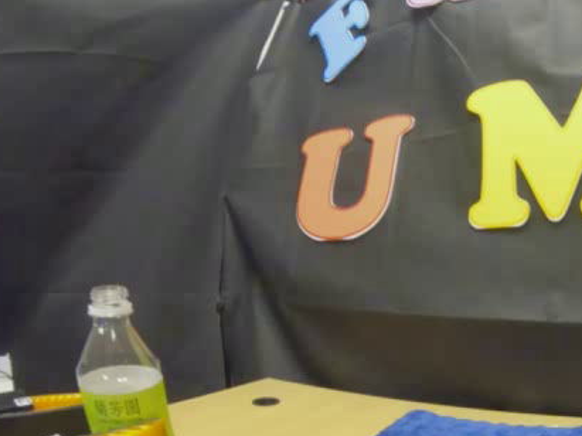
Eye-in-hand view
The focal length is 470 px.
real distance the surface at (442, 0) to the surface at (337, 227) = 68.5 cm
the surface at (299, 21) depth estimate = 148.7 cm
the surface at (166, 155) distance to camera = 136.2 cm
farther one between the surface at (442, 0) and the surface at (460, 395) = the surface at (442, 0)
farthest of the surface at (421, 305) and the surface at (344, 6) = the surface at (344, 6)
